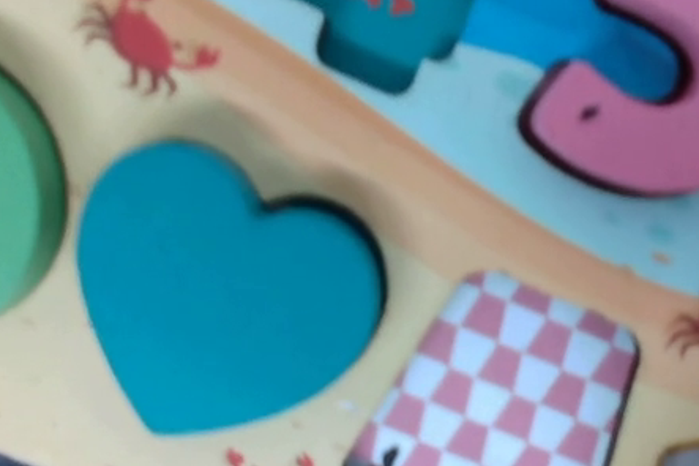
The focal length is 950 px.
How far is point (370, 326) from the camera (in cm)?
9.1
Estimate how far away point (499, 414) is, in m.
0.101
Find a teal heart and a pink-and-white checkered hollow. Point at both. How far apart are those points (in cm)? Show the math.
Teal heart: pixel (234, 302), depth ≈ 9.0 cm
Pink-and-white checkered hollow: pixel (486, 443), depth ≈ 10.2 cm
Difference in the image plane ≈ 2.9 cm
Depth difference = 10.2 − 9.0 = 1.2 cm
Distance = √(difference in the image plane² + depth difference²) = √(2.9² + 1.2²) = 3.1 cm
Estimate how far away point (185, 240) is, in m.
0.089
